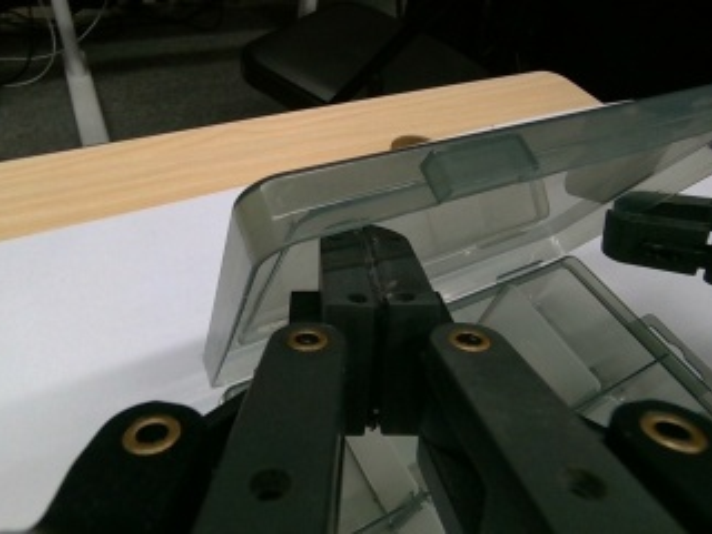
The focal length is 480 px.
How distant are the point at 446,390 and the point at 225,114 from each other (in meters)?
1.524

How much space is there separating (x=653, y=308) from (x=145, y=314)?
0.300m

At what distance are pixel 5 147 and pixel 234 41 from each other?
89.2cm

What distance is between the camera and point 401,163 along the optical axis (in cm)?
9.3

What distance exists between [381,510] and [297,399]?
16.3 cm

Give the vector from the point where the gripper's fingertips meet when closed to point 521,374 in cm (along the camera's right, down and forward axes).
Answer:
(2.0, 0.9, -4.4)

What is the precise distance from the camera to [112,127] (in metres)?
1.317

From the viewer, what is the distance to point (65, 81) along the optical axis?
4.653ft

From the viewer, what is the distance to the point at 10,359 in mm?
212

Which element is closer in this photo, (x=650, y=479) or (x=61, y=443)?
(x=650, y=479)

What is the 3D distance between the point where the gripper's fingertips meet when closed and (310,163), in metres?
0.280

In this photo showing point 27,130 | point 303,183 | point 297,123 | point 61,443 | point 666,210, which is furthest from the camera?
point 27,130

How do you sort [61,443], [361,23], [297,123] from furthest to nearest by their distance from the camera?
[361,23] > [297,123] > [61,443]

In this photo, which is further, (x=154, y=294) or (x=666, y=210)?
(x=154, y=294)

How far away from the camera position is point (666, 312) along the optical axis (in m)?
0.309

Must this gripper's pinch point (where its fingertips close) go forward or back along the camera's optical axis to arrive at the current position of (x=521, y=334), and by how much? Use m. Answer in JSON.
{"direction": "forward", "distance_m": 0.124}

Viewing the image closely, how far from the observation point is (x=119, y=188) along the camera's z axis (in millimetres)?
322

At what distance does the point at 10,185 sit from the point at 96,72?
1426 millimetres

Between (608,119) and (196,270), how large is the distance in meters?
0.212

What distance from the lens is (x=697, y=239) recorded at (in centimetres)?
20.9

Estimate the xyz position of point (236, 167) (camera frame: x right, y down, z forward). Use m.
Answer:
(-0.090, -0.074, 0.357)

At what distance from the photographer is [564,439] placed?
0.189ft

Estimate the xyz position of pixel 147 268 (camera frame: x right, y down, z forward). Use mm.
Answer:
(-115, 1, 259)

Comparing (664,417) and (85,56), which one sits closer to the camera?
(664,417)

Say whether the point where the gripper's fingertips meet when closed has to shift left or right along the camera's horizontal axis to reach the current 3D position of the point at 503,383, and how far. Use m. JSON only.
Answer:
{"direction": "right", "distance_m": 0.017}

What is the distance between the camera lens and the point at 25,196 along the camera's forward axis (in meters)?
0.302

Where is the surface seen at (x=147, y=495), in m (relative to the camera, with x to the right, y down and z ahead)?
(-0.023, 0.025, 0.052)
